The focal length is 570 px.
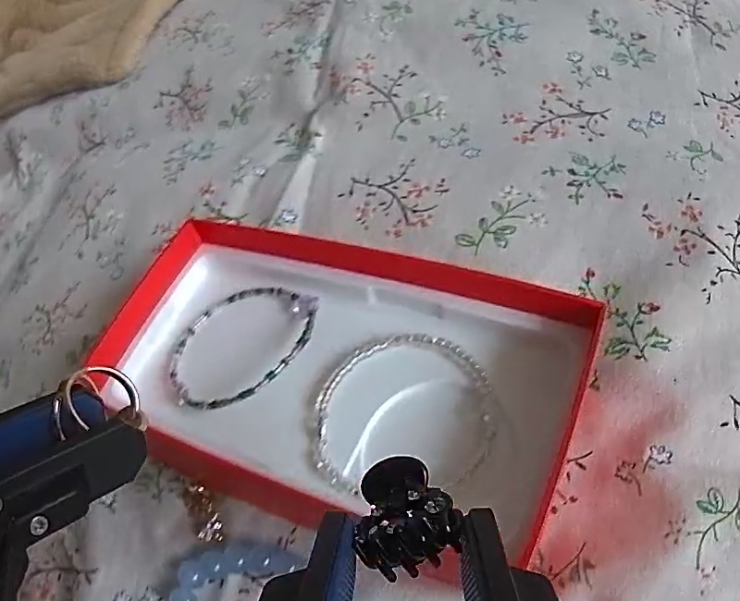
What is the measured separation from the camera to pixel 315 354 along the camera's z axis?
210 mm

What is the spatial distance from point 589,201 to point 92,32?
0.480 metres

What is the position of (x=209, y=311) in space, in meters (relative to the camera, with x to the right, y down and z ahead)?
(-0.068, 0.003, 0.236)

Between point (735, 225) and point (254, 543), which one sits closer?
point (254, 543)

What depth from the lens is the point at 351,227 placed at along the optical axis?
0.960 feet

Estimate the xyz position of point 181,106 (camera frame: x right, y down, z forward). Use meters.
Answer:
(-0.146, -0.154, 0.409)

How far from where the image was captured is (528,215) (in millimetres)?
269

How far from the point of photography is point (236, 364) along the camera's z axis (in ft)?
0.707

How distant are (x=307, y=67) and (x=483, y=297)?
249mm

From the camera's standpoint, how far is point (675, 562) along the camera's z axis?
15.7 cm

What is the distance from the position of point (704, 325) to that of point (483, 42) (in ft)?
0.732

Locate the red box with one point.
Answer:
[559, 425]

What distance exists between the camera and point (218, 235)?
0.246 metres

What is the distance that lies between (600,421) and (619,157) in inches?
5.86

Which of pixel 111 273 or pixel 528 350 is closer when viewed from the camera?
pixel 528 350

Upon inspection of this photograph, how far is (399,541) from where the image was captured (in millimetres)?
109

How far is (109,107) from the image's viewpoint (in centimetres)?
43.7

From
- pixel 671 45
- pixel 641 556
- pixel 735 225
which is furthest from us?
pixel 671 45
